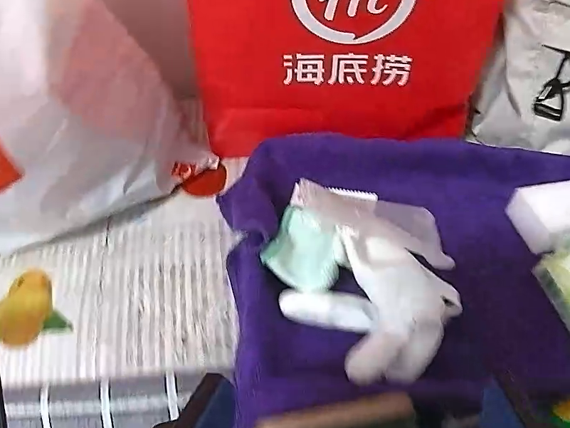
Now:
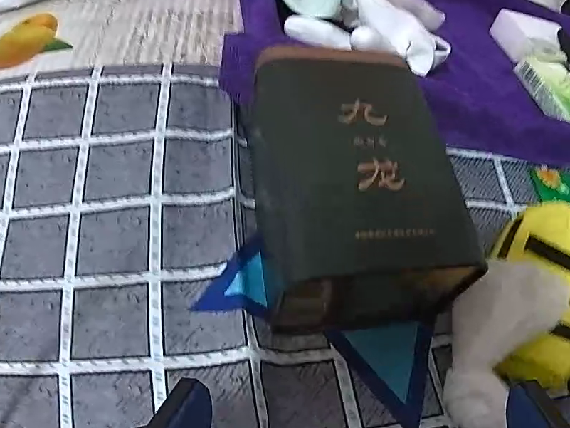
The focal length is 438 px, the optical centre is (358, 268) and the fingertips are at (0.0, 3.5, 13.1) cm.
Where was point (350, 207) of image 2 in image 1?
out of view
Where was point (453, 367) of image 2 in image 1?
out of view
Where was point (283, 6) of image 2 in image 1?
[275, 278]
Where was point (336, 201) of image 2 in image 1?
out of view
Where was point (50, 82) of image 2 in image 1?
[64, 406]
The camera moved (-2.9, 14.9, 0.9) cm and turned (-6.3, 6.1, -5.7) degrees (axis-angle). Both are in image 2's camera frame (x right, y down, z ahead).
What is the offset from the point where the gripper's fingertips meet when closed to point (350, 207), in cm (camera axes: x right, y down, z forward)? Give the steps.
Match in image 1: out of view, so can't triangulate
Depth by eye ≈ 15.3 cm
Right of the camera = (x − centre x) × depth / focal length = (350 − 358) × 15.3 / 438 = -0.3 cm
Down from the camera = (y − centre y) × depth / focal length = (207 − 268) × 15.3 / 438 = -2.1 cm
Offset = (right, down, depth) − fingertips = (-0.3, -2.1, 15.3) − (0.0, 3.5, 13.1) = (-0.3, -5.6, 2.2) cm
Between the fingers? no
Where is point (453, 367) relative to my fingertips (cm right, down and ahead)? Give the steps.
Match in image 1: out of view, so can't triangulate
Depth by eye ≈ 19.2 cm
Right of the camera ≈ 4.3 cm
Down from the camera ≈ 4.5 cm
Offset = (right, down, depth) − fingertips = (4.3, 4.5, 19.2) − (0.0, 3.5, 13.1) = (4.3, 1.0, 6.1) cm
Between the fingers? no
